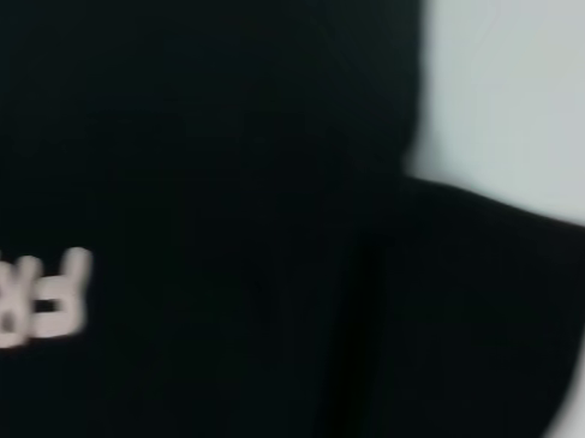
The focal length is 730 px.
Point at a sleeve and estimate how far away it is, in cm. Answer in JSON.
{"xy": [489, 285], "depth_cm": 27.9}
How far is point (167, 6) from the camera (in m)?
0.435
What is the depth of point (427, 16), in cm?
33.7
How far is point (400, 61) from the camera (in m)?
0.336
